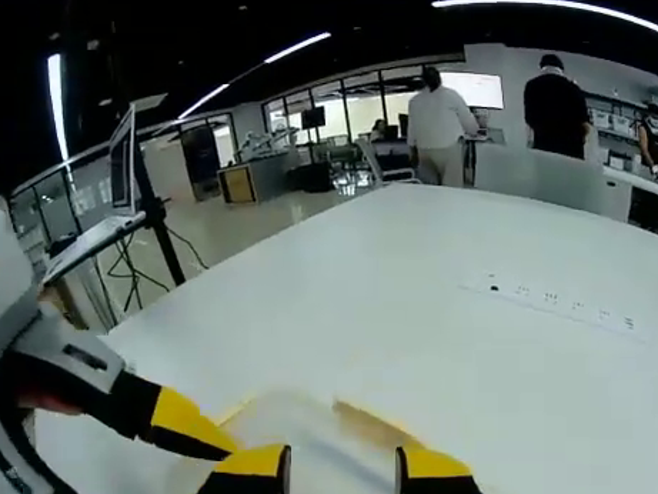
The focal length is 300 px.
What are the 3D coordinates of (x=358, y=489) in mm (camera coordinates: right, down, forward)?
(20, 163, 154)

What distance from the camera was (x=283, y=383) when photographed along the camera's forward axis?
10.39 inches

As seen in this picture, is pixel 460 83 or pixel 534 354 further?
pixel 460 83

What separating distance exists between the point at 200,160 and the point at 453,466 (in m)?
6.144

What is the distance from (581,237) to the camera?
49.1 centimetres

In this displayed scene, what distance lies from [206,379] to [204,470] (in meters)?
0.114

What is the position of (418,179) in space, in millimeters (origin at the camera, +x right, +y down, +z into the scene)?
(587, -465, 1902)

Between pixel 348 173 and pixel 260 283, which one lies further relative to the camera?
pixel 348 173

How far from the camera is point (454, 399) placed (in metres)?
0.214

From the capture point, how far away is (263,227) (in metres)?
3.080

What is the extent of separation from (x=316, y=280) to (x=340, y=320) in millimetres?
115

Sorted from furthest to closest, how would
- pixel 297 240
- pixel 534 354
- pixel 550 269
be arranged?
pixel 297 240, pixel 550 269, pixel 534 354

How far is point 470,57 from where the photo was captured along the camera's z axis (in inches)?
122.65

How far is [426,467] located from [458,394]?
0.552 ft

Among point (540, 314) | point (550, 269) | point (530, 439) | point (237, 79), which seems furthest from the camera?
point (237, 79)

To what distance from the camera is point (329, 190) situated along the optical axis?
4.230 m

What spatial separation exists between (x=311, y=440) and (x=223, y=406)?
0.322 ft

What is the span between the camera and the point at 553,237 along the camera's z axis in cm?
50.0

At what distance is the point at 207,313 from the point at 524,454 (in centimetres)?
42.3

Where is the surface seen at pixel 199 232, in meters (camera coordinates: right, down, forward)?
(-1.592, -0.230, 3.462)

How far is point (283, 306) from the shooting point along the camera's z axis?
39.8 centimetres

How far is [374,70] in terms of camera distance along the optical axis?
410.2cm

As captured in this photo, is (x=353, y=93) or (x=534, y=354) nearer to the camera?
(x=534, y=354)
